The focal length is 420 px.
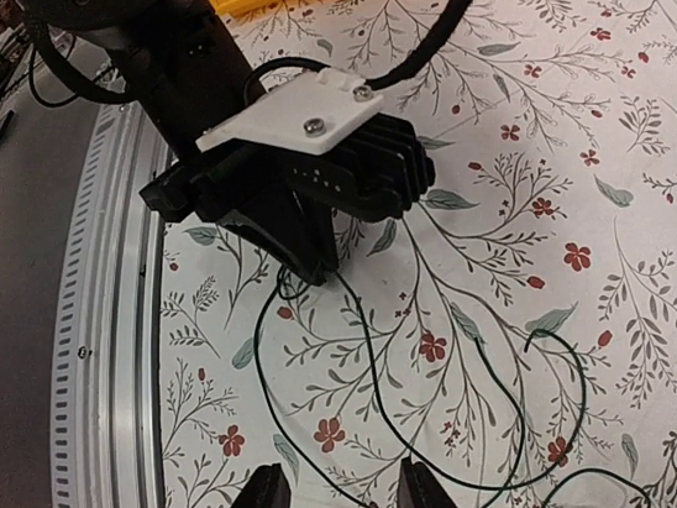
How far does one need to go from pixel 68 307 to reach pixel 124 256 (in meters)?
0.08

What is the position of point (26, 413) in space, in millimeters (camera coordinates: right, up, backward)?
(-290, -146, -298)

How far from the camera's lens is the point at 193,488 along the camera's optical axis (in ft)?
0.74

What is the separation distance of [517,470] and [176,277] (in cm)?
25.5

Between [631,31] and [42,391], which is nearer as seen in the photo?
[631,31]

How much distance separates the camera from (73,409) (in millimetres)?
279

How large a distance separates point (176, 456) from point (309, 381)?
0.11 meters

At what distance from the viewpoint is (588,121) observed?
0.23 m

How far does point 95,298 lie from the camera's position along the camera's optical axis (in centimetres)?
31.5

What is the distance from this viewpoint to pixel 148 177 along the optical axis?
1.144 feet

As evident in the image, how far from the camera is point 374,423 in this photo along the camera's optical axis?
21.0 cm

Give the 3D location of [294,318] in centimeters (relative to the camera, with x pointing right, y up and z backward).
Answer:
(-2.6, -3.8, -25.0)

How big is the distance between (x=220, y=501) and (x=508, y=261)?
22.0 centimetres

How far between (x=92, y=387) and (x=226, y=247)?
159 mm

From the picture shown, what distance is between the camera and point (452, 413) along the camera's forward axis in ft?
0.66

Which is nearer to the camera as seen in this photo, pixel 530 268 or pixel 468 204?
pixel 530 268

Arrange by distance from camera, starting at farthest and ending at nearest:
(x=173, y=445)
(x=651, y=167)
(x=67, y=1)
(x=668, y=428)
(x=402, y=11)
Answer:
(x=402, y=11) > (x=173, y=445) > (x=651, y=167) > (x=668, y=428) > (x=67, y=1)

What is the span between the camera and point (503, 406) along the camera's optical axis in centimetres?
19.3

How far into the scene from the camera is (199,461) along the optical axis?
0.23m

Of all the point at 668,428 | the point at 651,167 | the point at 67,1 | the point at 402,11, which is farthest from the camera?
the point at 402,11

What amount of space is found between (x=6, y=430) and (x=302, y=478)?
0.33m

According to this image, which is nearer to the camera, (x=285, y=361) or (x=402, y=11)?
(x=285, y=361)

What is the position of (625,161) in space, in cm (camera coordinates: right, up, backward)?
(17.9, 5.9, -21.7)
